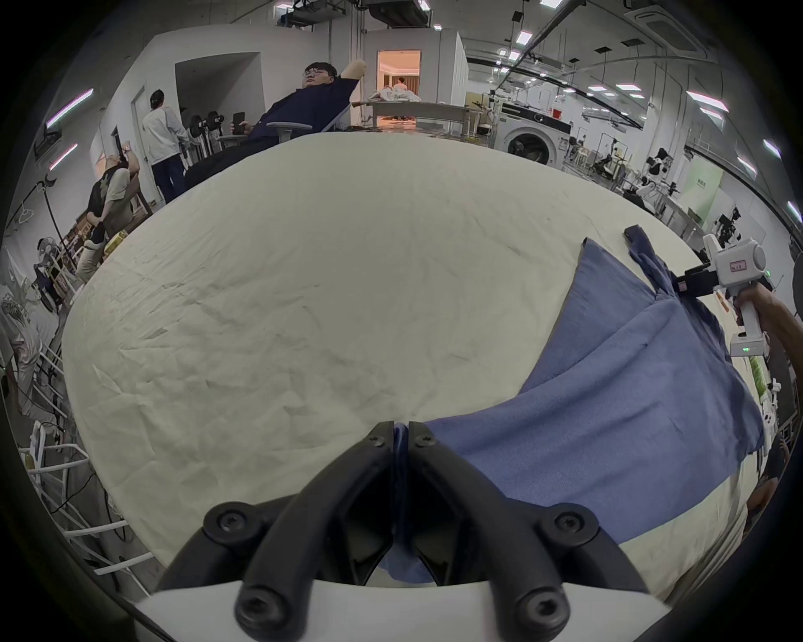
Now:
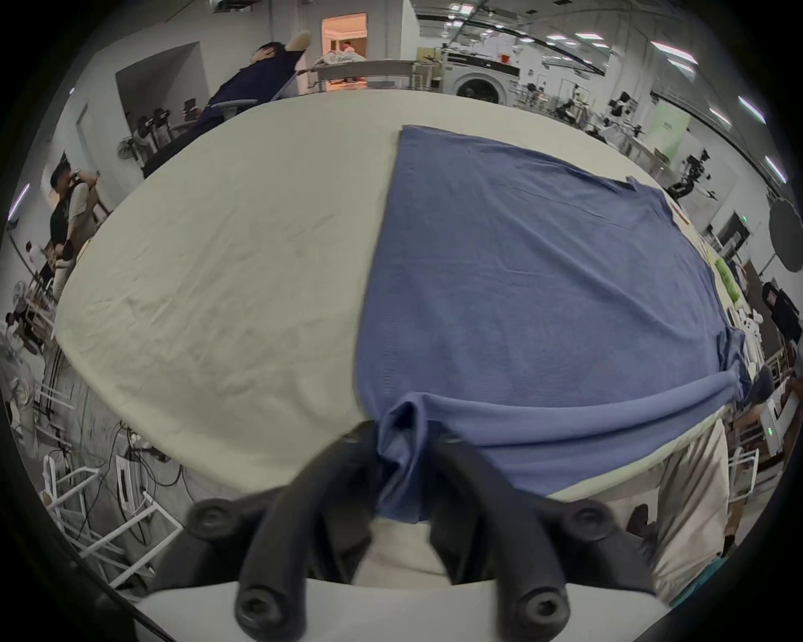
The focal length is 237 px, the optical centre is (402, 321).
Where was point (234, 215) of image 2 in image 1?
[284, 334]
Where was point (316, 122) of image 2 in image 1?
[383, 179]
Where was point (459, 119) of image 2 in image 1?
[539, 201]
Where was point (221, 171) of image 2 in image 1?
[265, 228]
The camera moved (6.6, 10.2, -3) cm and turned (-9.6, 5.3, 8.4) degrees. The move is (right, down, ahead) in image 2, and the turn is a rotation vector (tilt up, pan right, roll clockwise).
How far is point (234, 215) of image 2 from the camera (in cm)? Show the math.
Same point in image 1: (284, 334)
Lens distortion: too large to triangulate
Depth by eye ≈ 18.2 cm
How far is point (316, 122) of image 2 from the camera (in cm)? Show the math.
Same point in image 1: (383, 179)
Lens distortion: too large to triangulate
Depth by eye ≈ 33.9 cm
